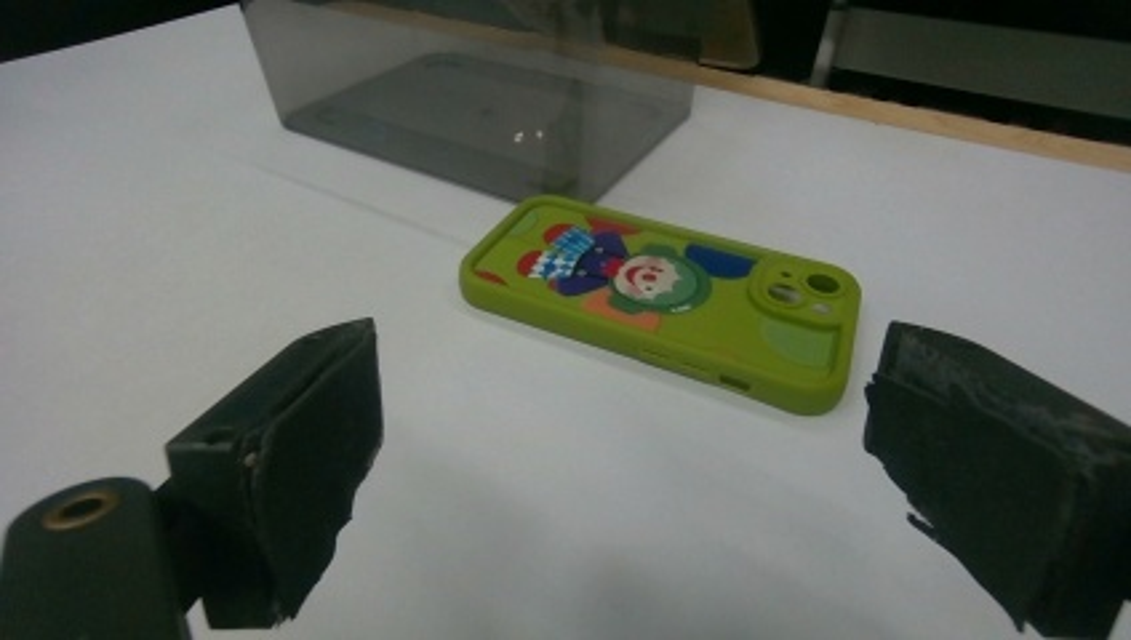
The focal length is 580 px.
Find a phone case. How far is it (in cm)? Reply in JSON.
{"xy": [732, 313], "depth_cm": 21.7}
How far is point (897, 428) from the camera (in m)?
0.084
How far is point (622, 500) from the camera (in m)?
0.173
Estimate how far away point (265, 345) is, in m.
0.220
